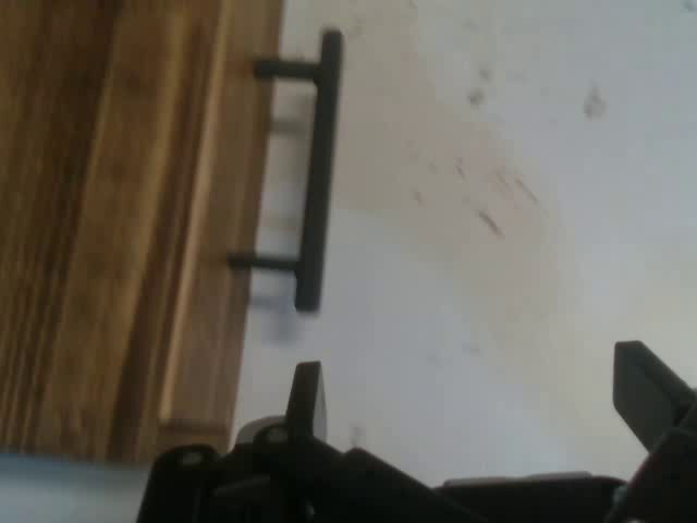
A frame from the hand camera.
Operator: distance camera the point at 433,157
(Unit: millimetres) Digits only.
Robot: 460
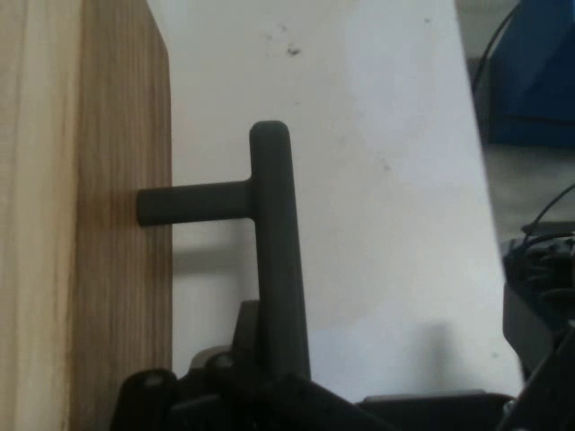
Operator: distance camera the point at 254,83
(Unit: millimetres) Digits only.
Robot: 272
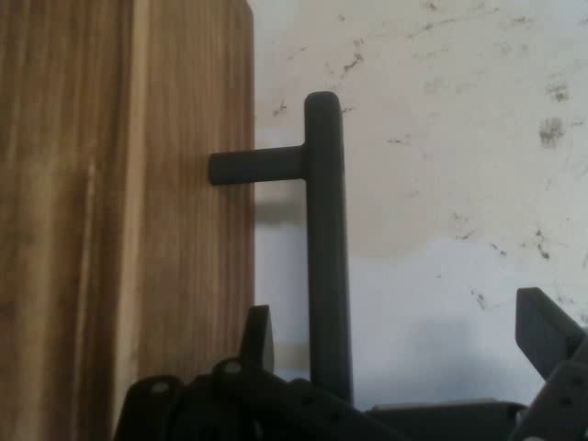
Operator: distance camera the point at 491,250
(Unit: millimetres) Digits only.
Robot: 253
